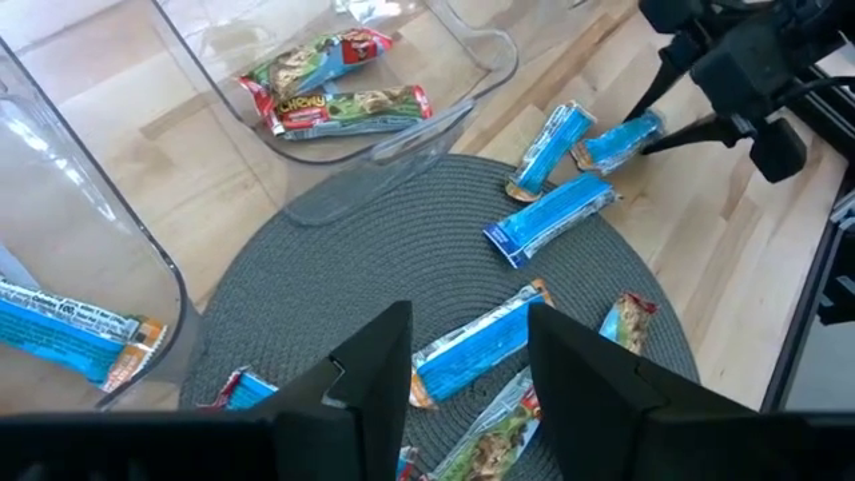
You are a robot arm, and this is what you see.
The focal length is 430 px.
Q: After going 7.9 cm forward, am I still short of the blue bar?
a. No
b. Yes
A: b.
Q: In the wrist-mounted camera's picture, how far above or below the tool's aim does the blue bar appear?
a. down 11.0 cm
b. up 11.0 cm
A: a.
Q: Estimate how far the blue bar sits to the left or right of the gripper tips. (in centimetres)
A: right 1.8 cm
